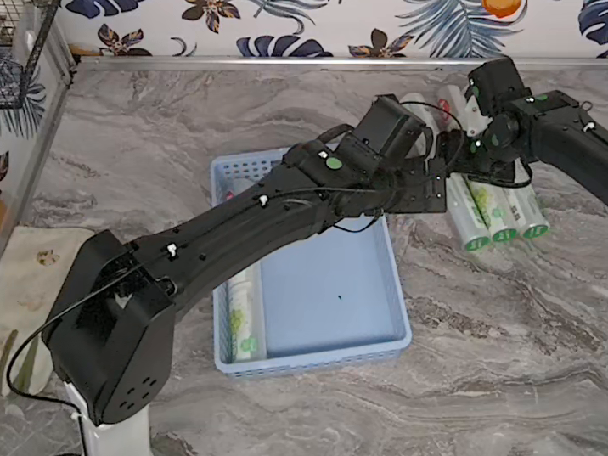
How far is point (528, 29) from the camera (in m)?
1.23
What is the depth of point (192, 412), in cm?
84.1
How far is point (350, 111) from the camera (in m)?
1.16
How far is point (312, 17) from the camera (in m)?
1.22
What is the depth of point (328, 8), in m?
1.19
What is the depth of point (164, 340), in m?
0.47
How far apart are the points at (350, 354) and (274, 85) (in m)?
0.55
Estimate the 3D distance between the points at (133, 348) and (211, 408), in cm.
44.1
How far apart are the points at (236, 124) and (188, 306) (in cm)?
66.1
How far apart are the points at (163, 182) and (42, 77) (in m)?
0.36
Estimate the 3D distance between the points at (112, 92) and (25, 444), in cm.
61.7
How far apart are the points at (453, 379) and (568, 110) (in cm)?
40.2
